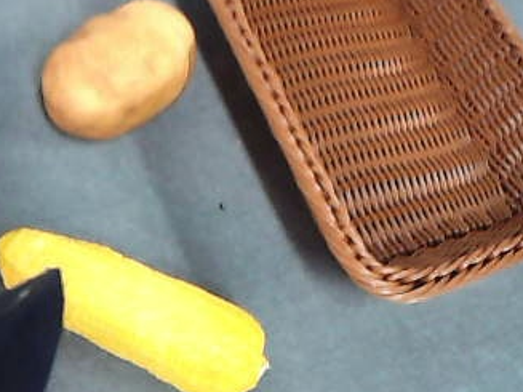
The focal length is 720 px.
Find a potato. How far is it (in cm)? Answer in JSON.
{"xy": [123, 68], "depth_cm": 37.6}
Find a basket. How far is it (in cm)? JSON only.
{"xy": [443, 160], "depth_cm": 47.4}
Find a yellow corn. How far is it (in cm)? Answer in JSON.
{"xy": [119, 296], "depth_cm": 32.5}
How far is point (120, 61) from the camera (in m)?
0.376
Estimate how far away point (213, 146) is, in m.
0.435
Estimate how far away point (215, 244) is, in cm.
40.0
